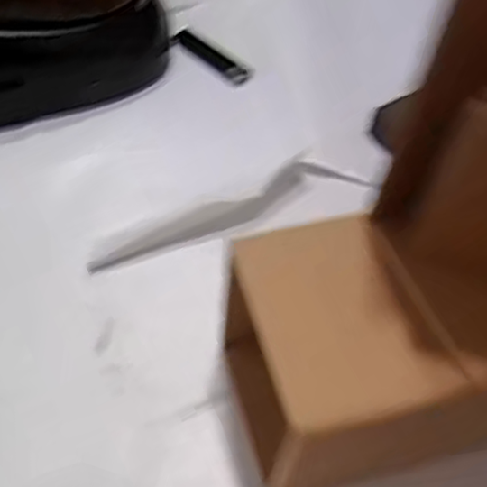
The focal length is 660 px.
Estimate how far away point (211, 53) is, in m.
0.567
